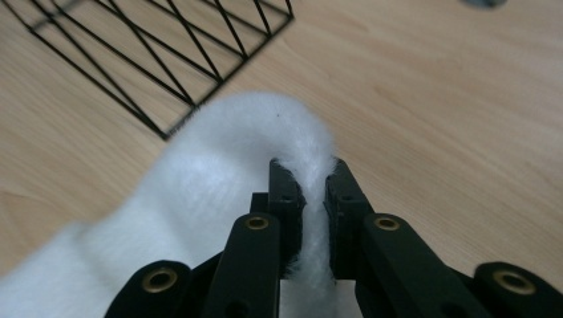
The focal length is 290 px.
1. How much depth separates the surface at <440, 293> from the surface at <537, 184>, in centimetres? Leave out the unit.
14.2
2. Give me the depth of the surface at <402, 208>. [centimetres] Leave out the unit.
18.7
3. With the surface at <405, 259> as zero, what's the depth of the surface at <397, 82>, in centimetres? Leave out the unit.
17.3
